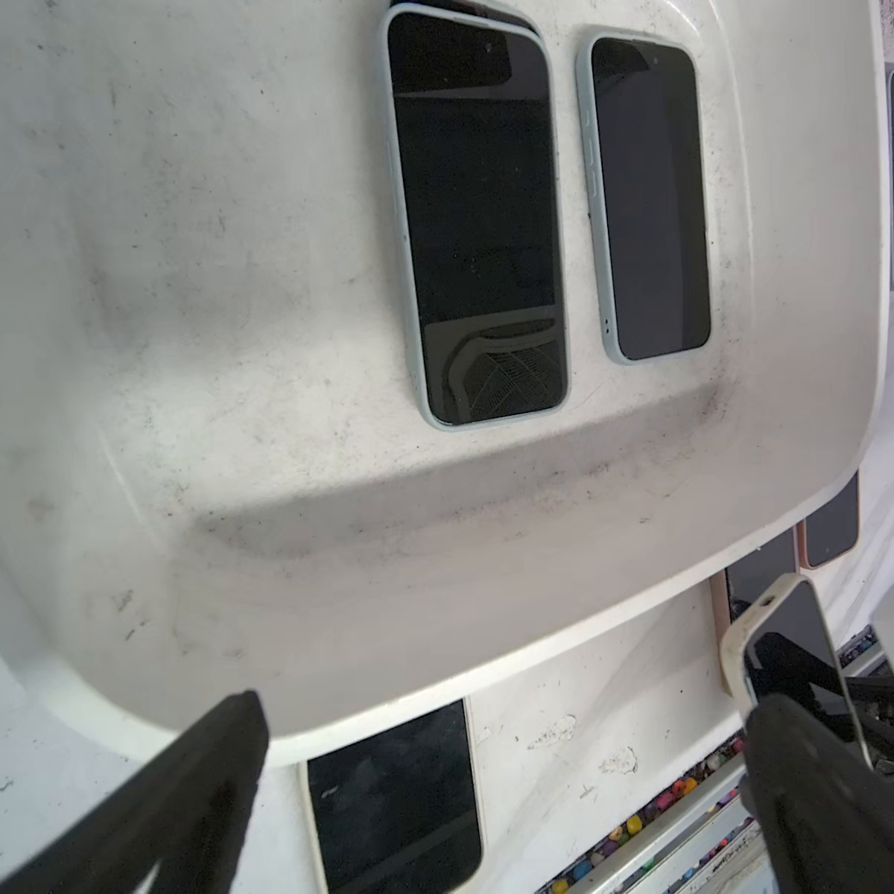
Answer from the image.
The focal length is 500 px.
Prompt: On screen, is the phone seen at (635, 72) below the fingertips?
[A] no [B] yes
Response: A

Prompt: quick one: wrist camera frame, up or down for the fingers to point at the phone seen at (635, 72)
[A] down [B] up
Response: B

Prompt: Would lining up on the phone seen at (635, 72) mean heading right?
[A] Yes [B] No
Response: A

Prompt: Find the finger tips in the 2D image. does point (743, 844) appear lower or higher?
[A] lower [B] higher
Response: A

